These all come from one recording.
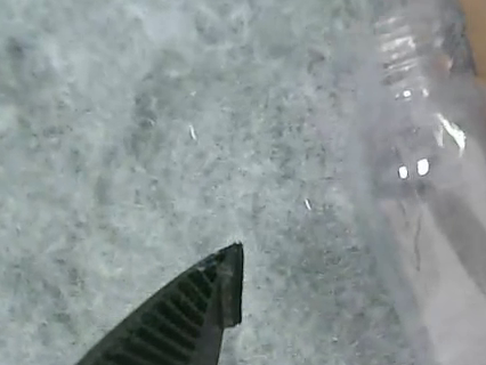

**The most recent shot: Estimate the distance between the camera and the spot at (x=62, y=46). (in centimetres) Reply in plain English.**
Maybe 14 centimetres.

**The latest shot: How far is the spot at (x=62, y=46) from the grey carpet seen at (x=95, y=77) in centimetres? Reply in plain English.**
Straight line: 1 centimetre.

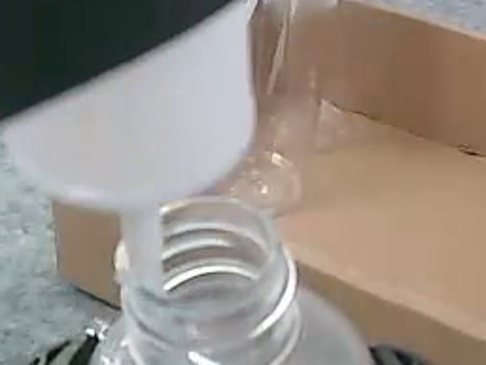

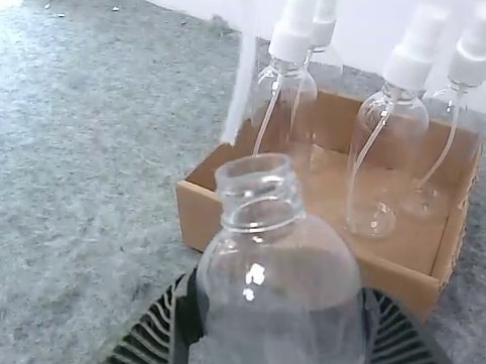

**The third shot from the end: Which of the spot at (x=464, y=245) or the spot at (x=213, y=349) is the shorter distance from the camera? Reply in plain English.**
It looks like the spot at (x=213, y=349) is nearer.

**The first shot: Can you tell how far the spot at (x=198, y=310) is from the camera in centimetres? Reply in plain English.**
The camera is 11 centimetres from the spot at (x=198, y=310).

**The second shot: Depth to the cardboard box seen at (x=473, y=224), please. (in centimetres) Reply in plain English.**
Around 32 centimetres.

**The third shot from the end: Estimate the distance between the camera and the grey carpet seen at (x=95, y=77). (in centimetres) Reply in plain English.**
I'd say 14 centimetres.

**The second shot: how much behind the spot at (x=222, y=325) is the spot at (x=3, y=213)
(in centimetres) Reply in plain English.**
The spot at (x=3, y=213) is farther by 20 centimetres.

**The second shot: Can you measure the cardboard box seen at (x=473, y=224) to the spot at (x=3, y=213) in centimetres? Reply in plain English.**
Just about 17 centimetres.

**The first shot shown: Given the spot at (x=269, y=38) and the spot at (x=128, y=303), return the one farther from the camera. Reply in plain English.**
I think the spot at (x=128, y=303).

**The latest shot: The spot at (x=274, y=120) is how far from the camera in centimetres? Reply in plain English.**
Depth: 29 centimetres.

